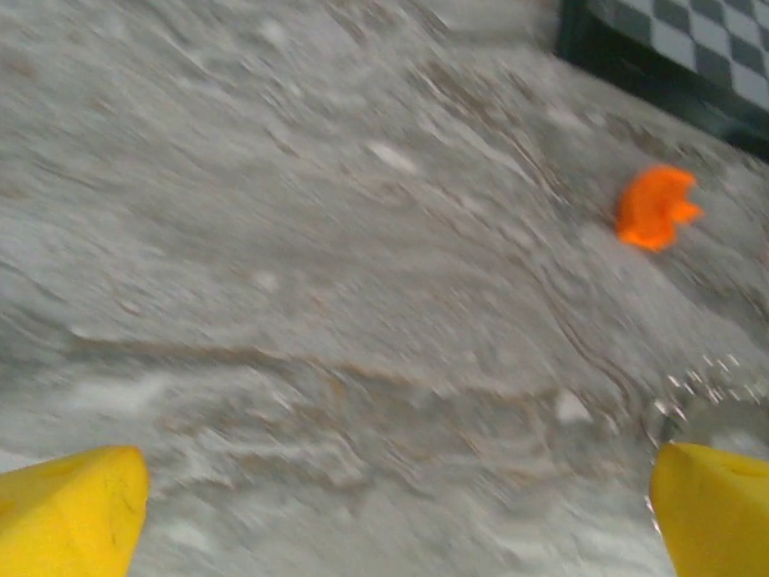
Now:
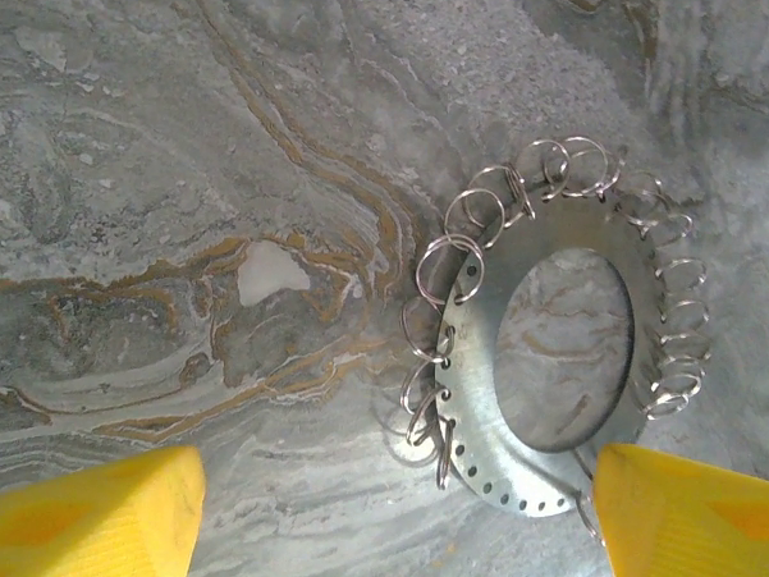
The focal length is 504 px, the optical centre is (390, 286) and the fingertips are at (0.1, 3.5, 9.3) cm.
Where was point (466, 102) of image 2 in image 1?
[660, 337]
